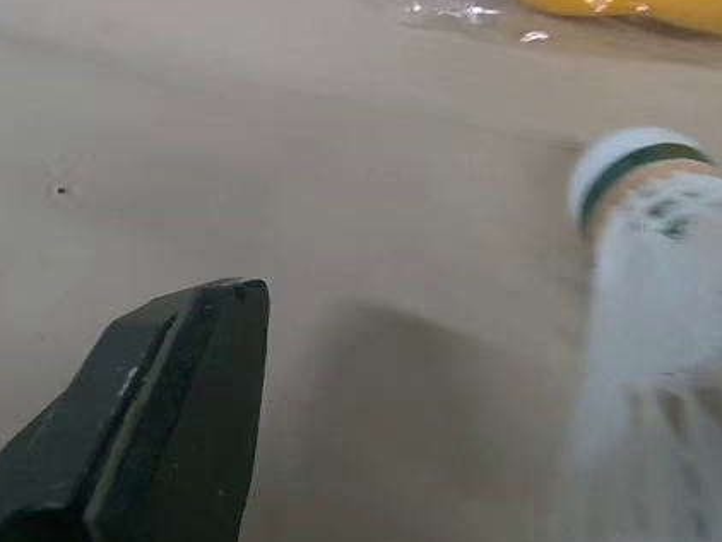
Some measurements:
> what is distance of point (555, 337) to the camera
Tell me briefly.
The depth of point (555, 337) is 0.108 metres.
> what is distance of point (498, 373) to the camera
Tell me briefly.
The depth of point (498, 373) is 0.104 metres.
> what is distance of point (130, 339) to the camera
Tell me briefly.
The depth of point (130, 339) is 0.073 metres.
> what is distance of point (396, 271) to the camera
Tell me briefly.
The depth of point (396, 271) is 0.119 metres.
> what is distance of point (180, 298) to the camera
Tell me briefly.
The depth of point (180, 298) is 0.082 metres.
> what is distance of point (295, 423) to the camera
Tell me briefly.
The depth of point (295, 423) is 0.101 metres.
